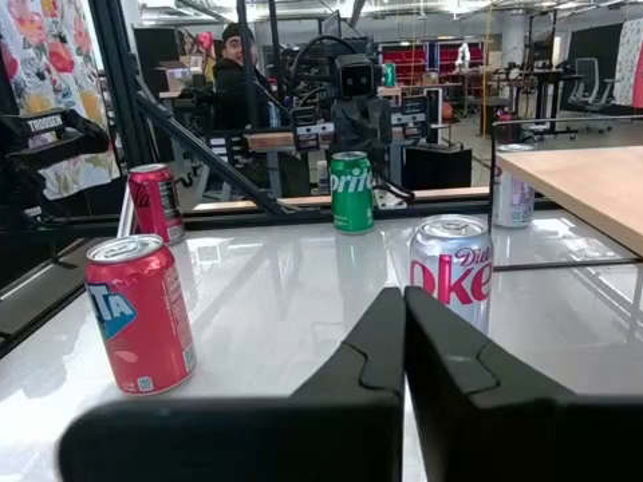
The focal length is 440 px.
Q1. remaining fingertip advance to the can at [452, 273] (cm)?
A1. 20

Q2. Relative to the hand, does the can at [452, 273] fall on the left or right?
A2. right

